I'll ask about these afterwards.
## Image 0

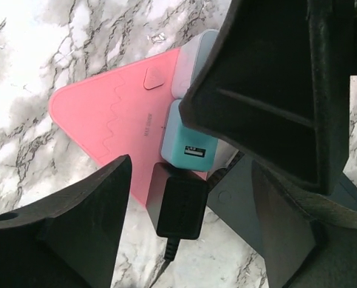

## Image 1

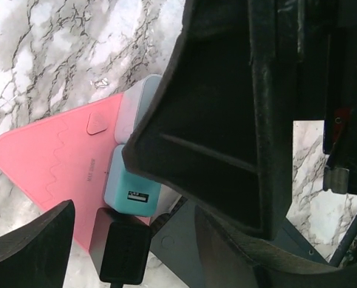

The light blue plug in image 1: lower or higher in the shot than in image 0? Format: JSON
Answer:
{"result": "lower"}
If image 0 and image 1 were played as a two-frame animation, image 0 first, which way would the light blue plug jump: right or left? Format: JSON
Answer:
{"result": "left"}
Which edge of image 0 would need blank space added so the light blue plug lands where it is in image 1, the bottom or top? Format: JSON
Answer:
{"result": "top"}
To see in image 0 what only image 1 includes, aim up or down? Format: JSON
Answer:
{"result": "up"}
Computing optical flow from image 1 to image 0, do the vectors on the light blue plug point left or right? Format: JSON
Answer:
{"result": "right"}
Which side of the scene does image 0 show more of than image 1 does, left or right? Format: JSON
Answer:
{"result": "left"}
